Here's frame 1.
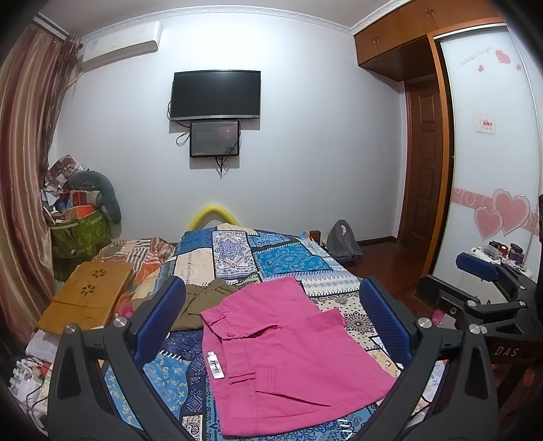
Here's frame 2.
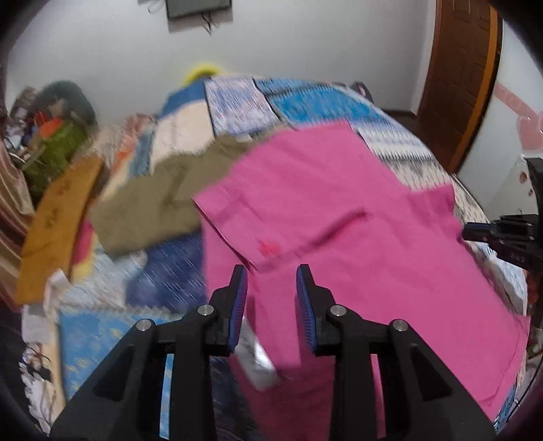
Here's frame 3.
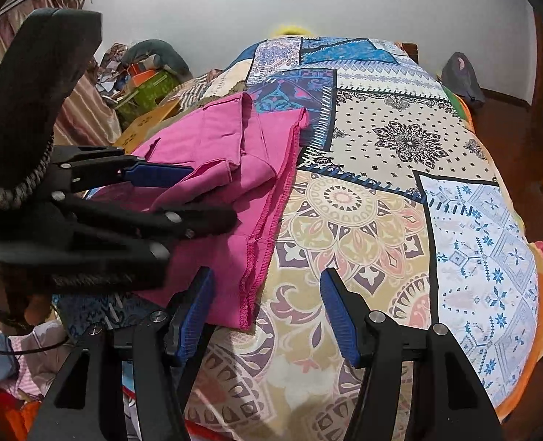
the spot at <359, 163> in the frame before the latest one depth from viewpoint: 0.3 m
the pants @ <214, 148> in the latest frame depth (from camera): 0.2 m
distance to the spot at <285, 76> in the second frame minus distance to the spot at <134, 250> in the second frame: 1.0 m
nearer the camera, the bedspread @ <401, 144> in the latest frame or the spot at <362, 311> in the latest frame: The spot at <362, 311> in the latest frame
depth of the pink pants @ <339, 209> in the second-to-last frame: 0.2 m
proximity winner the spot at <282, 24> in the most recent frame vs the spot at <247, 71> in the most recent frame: The spot at <247, 71> in the most recent frame
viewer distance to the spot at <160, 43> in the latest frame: 1.2 m
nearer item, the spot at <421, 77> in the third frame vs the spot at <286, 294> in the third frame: The spot at <286, 294> in the third frame
